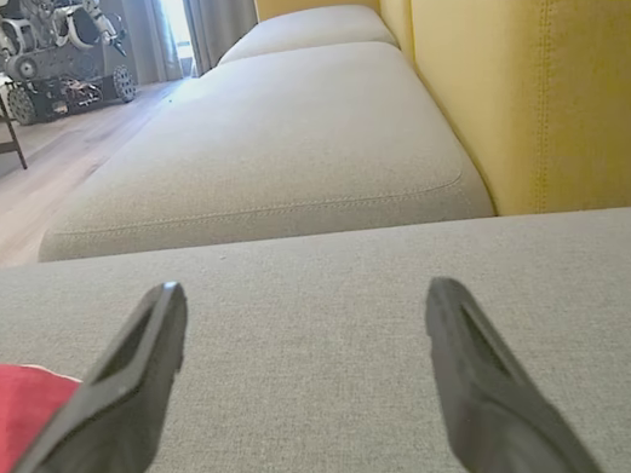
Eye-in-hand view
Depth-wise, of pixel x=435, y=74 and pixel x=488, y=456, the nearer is pixel x=488, y=456.
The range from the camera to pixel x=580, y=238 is forty-three centimetres.
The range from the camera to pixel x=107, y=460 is seven centimetres.
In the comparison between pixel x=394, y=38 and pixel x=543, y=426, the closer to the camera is pixel x=543, y=426.
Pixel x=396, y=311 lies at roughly thirty-six centimetres from the camera.
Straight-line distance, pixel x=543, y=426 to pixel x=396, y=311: twenty-eight centimetres.
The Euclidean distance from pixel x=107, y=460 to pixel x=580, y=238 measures forty-one centimetres.
